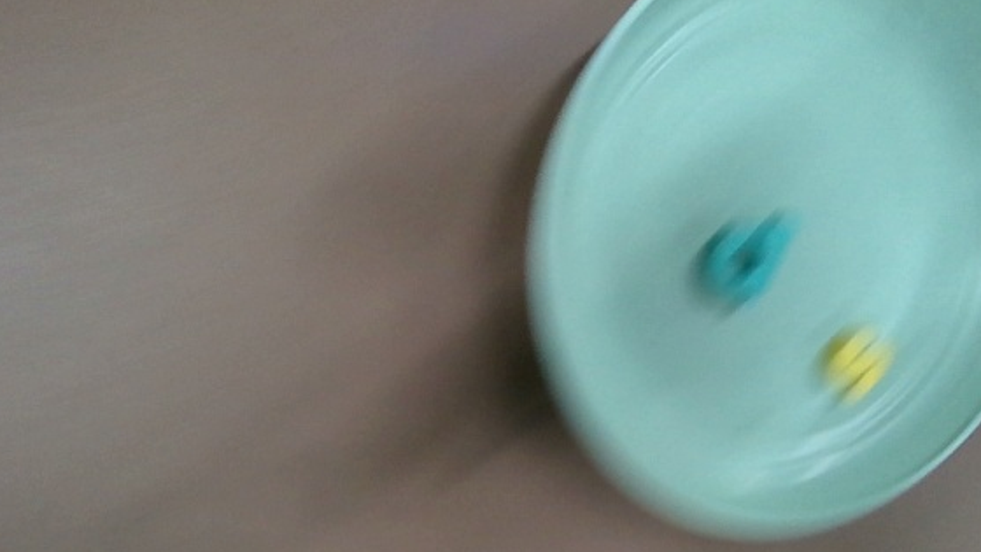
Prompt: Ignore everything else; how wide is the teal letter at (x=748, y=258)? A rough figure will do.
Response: 1 inch.

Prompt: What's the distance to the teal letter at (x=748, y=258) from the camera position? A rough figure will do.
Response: 9 inches.

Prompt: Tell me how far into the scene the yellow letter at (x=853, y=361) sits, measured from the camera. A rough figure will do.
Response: 10 inches.

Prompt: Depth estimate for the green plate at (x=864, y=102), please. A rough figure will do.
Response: 9 inches.

